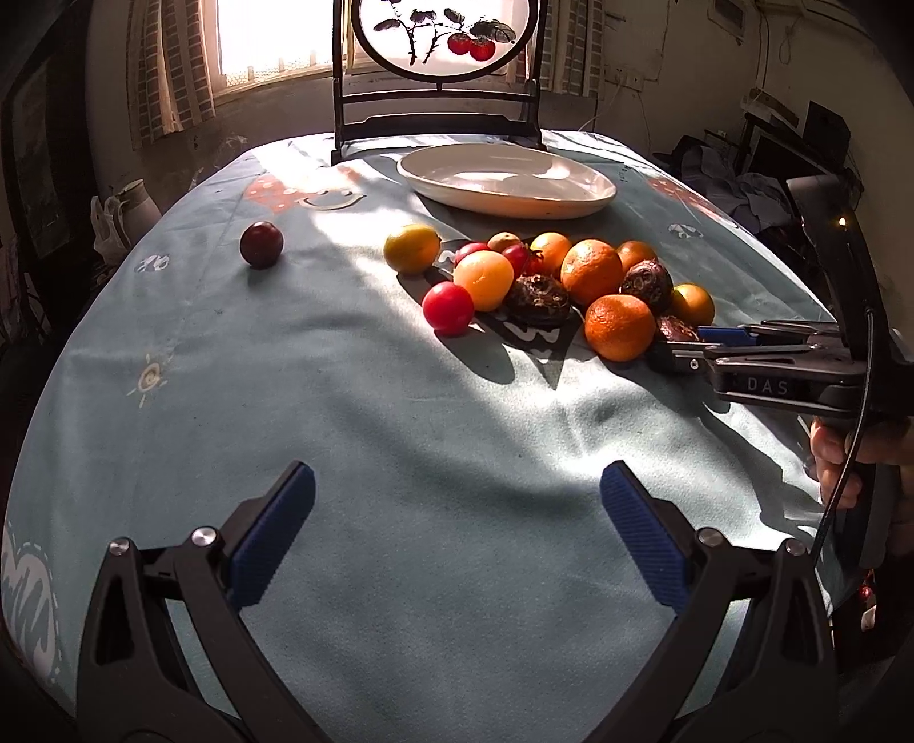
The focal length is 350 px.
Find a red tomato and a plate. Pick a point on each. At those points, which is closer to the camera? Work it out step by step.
Red tomato: at (449, 310), depth ≈ 20.3 cm
Plate: at (515, 182), depth ≈ 40.7 cm
Compare the depths: 20.3 < 40.7
Closer: red tomato
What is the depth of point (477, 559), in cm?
12.5
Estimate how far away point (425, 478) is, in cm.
15.0
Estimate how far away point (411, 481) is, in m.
0.149
